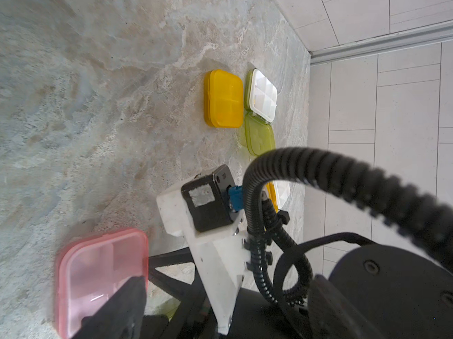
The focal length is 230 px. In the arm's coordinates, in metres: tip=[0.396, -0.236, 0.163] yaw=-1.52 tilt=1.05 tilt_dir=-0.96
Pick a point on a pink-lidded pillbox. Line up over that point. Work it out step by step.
Pink-lidded pillbox: at (97, 261)
Spot straight below the gripper: (71, 225)
Offset right in the image ≈ 0.019 m
Offset up in the image ≈ -0.032 m
Image right, in the arm's axes = (cos(yaw), sin(yaw)) = (cos(-1.52), sin(-1.52)) = (0.051, -0.999)
Image up, in the arm's axes = (-sin(yaw), cos(yaw)) = (0.999, 0.051)
Move = offset right × image right + offset up × image up = 0.019 × (0.051, -0.999) + (-0.032) × (0.999, 0.051) = (-0.031, -0.021) m
Target = tip + move = (0.396, -0.236) + (-0.031, -0.021) = (0.365, -0.257) m
Distance to move = √((-0.031)² + (-0.021)²) = 0.037 m
Lined up already (within 0.02 m)? 0.037 ≥ 0.02, so no
